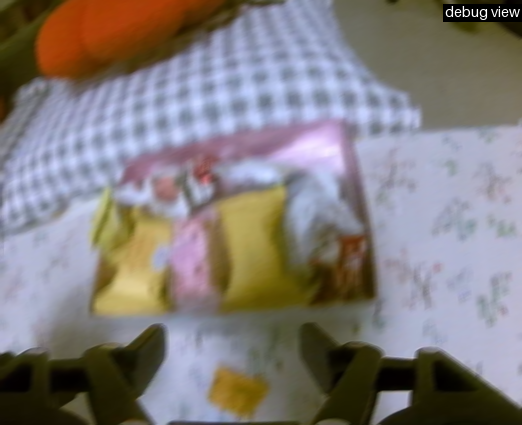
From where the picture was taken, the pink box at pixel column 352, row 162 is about 298 mm away.
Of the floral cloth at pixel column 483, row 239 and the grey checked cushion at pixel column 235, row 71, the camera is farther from the grey checked cushion.
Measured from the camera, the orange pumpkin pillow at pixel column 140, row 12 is 359 mm away.
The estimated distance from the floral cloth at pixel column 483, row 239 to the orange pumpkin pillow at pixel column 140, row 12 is 465 mm.
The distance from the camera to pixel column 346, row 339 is 249 mm.
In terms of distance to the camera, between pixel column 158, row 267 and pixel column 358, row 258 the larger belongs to pixel column 158, row 267.
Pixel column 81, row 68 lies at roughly 416 mm from the camera.
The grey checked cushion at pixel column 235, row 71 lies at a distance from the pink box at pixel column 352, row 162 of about 186 mm.
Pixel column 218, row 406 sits 231 mm from the camera.
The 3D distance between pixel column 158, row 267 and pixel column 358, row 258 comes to 169 mm.
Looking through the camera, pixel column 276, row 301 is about 249 mm away.
